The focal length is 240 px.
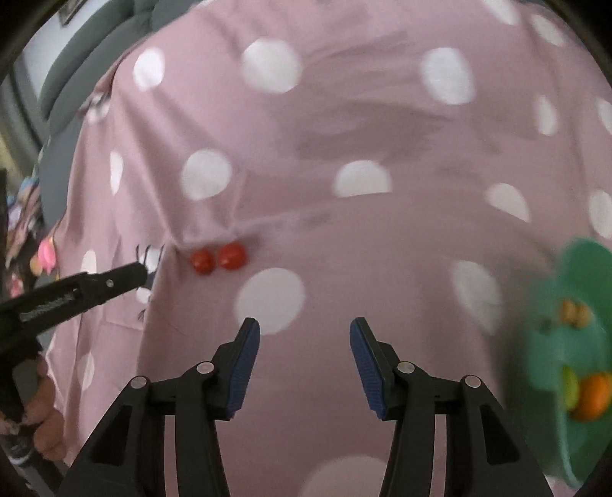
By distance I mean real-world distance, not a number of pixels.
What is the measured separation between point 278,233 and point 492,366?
0.718ft

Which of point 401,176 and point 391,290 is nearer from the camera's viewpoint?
point 391,290

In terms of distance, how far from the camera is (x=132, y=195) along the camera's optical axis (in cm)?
24.0

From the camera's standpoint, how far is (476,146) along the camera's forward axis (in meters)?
0.204

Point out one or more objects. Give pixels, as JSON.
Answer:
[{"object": "green flower-shaped tray", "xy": [554, 343]}, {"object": "orange fruit", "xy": [592, 395]}]

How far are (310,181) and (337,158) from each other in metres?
0.043

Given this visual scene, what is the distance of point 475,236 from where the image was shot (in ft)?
0.558

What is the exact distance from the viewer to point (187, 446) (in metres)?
0.042

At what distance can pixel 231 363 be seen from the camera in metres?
0.080

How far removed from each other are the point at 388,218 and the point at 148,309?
252 millimetres

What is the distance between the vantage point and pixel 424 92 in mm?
175

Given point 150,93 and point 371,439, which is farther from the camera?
point 150,93

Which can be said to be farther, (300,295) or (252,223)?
(252,223)

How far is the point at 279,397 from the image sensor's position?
0.147 meters

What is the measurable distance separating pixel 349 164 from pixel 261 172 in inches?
4.05

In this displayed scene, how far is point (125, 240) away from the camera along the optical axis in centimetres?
24.6

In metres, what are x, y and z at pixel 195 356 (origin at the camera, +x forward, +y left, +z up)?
(0.178, 0.095, -0.082)

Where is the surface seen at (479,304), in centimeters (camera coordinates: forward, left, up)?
(14.2, -13.3, -3.2)
